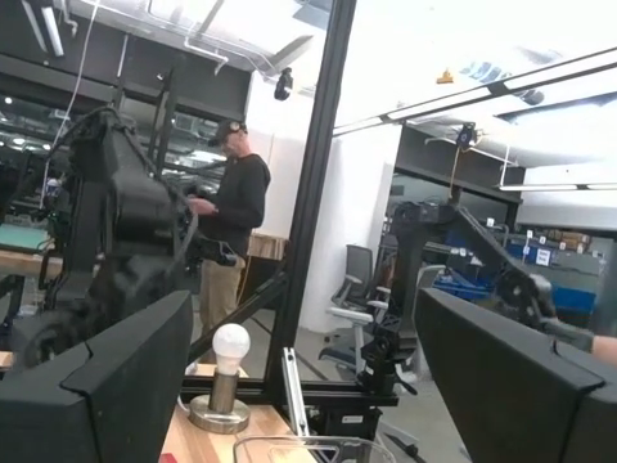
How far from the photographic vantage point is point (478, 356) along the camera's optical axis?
0.275ft

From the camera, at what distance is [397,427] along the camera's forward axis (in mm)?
2890

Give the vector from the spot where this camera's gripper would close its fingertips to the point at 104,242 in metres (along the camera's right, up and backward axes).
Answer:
(-0.206, 0.009, -0.292)

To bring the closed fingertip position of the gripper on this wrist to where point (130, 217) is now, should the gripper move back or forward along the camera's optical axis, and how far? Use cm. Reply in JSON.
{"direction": "forward", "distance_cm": 29.6}

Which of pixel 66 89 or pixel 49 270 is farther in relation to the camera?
pixel 66 89

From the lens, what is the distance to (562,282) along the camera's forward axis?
4.995 m

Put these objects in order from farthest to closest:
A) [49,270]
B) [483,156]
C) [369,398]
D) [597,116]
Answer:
1. [483,156]
2. [597,116]
3. [49,270]
4. [369,398]

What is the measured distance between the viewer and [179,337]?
9.1 centimetres

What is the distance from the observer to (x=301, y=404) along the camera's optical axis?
0.688 metres

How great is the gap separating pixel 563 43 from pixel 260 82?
287.3cm

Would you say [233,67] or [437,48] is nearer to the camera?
[437,48]

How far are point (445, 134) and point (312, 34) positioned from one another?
84.37 inches

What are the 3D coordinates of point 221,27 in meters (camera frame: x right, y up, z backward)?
(-0.849, 1.980, -3.988)

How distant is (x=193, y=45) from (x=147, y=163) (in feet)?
14.298

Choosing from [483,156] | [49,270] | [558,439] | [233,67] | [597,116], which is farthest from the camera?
[483,156]

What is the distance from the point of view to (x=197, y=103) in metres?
4.644

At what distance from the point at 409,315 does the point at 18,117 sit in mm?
4136

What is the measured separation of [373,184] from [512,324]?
15.525ft

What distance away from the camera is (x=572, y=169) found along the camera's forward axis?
195.88 inches

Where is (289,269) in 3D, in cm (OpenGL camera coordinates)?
(-3.5, -6.8, -74.5)

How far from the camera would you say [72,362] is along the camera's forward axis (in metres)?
0.063

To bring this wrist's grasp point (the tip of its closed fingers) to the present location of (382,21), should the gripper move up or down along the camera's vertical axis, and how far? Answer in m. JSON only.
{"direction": "up", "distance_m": 1.639}

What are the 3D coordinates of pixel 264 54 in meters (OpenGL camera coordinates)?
(-0.468, 1.832, -4.297)

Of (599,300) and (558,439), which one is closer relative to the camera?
(558,439)

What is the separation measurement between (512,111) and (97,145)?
458.1 cm

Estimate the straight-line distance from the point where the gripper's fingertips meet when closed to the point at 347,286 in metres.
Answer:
4.587

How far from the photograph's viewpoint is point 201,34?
4.104 metres
